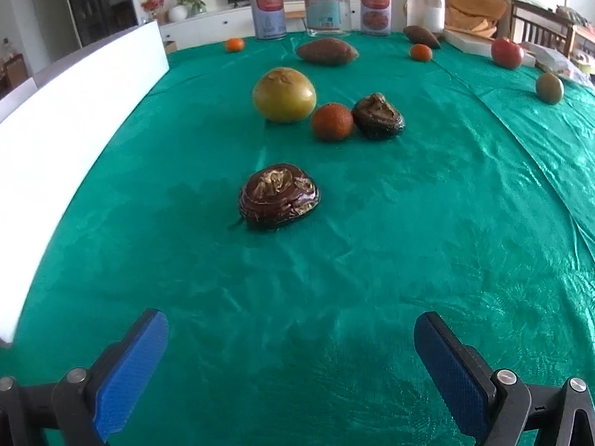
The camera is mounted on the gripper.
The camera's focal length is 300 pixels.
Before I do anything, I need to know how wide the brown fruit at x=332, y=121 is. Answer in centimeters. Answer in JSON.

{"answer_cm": 3.0}

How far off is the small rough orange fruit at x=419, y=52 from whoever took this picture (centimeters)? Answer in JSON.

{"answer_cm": 34.0}

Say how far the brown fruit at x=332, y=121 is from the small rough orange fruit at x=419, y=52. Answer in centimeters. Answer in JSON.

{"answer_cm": 27.7}

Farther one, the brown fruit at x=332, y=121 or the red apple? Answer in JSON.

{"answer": "red apple"}

